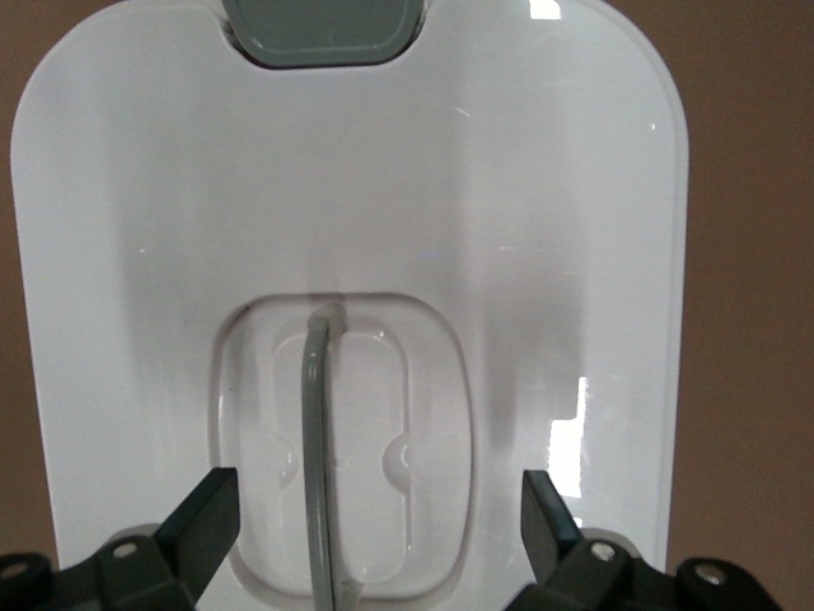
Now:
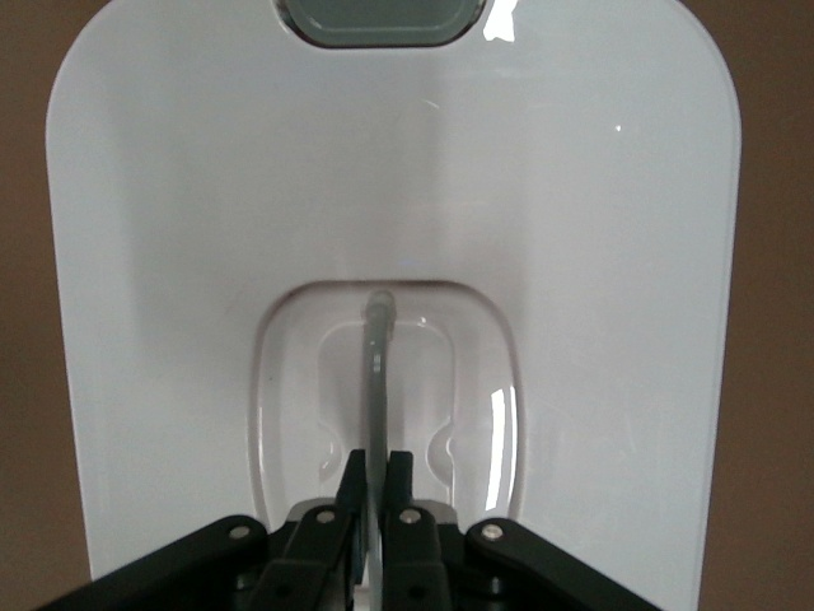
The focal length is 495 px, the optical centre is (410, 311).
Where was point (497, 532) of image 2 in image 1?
on the gripper
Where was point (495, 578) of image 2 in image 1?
on the gripper
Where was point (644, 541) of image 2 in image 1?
out of view
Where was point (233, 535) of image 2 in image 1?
on the gripper
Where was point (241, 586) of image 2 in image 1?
on the gripper
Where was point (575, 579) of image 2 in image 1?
on the gripper
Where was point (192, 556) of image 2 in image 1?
on the gripper
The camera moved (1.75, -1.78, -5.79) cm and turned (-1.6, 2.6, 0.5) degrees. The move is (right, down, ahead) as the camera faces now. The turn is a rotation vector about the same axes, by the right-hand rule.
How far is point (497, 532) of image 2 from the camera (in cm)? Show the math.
In image 1: it moves with the camera, so can't triangulate
Depth ≈ 10.9 cm
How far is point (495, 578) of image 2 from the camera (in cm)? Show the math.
In image 1: it moves with the camera, so can't triangulate
Depth ≈ 10.3 cm
